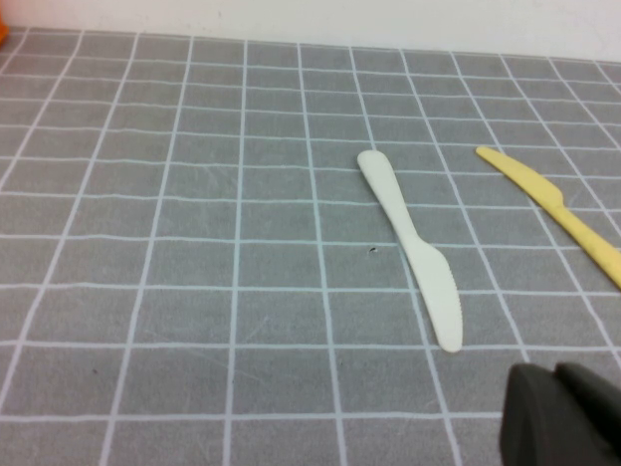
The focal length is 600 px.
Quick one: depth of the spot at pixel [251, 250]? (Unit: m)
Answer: 0.353 m
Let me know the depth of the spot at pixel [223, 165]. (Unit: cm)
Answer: 41.3 cm
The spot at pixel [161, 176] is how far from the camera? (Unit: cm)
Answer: 39.6 cm
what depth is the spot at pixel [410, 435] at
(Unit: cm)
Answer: 27.2 cm
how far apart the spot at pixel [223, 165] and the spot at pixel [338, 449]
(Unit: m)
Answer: 0.217 m
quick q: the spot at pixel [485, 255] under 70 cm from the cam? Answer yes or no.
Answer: Yes
